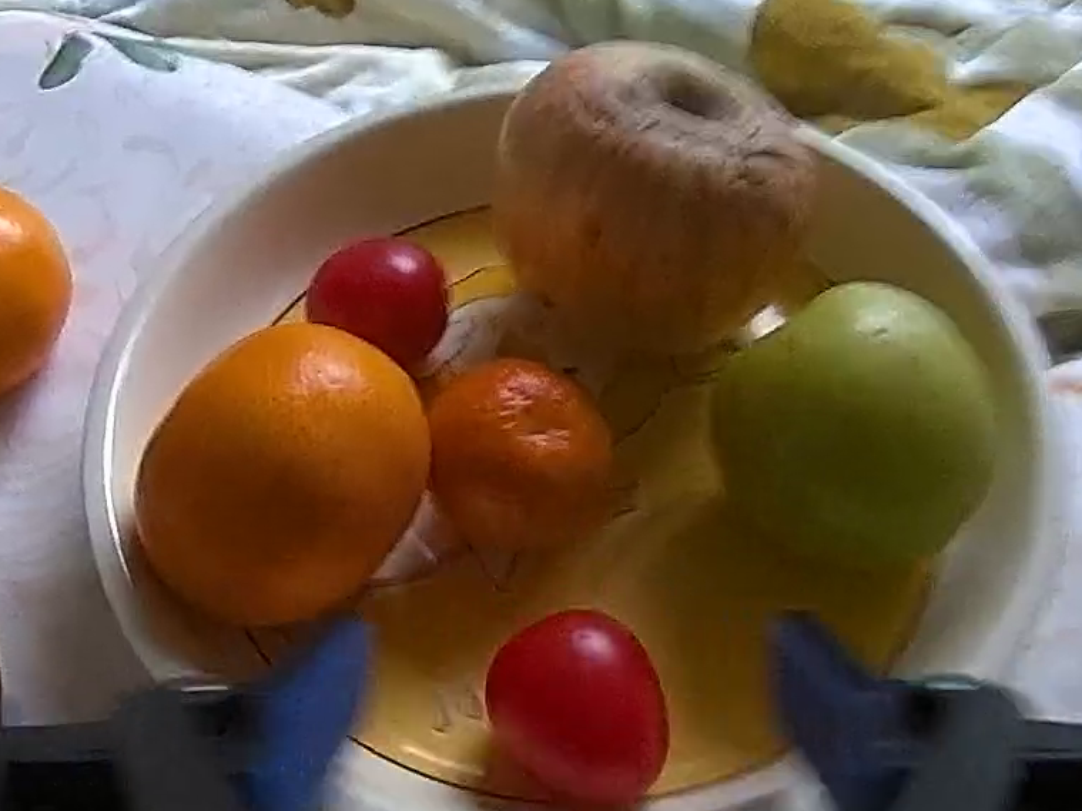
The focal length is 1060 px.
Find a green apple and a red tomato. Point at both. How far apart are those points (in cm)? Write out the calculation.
Green apple: at (858, 421), depth ≈ 18.4 cm
Red tomato: at (573, 697), depth ≈ 16.9 cm
Gap in the image plane ≈ 6.8 cm
Depth gap = 18.4 − 16.9 = 1.5 cm
Distance = √(gap in the image plane² + depth gap²) = √(6.8² + 1.5²) = 7.0 cm
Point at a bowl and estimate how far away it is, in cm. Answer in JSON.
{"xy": [399, 170], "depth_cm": 26.7}
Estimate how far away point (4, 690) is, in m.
0.195
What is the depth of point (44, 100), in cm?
33.4
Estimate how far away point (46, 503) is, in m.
0.226
